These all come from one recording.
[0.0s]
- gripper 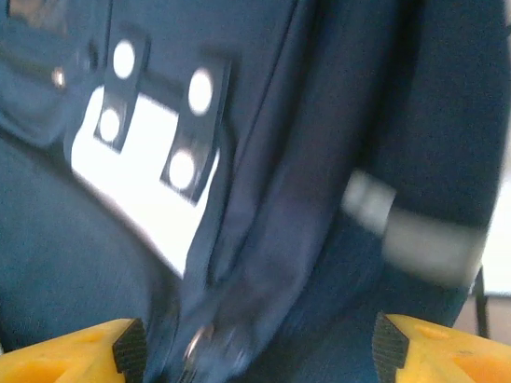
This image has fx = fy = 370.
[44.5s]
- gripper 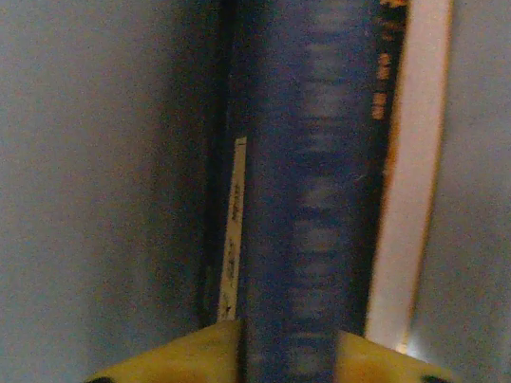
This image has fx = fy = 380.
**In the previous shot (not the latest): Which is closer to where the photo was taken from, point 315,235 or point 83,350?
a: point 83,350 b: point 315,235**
a

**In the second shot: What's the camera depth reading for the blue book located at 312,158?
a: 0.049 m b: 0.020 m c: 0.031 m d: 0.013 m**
a

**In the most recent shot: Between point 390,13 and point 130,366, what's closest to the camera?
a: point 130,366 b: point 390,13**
a

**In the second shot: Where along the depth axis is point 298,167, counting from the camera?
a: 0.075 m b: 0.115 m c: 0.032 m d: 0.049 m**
d

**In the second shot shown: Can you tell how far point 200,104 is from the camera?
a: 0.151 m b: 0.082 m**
a

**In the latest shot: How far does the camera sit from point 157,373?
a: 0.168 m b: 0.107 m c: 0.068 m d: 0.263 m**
c

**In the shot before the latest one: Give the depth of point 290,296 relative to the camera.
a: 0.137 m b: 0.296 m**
a

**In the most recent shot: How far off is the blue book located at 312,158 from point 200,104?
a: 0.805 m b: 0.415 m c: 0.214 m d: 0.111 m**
d

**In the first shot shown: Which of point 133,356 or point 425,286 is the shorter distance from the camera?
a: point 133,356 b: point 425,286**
a

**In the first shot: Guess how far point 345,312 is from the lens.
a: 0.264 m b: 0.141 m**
b

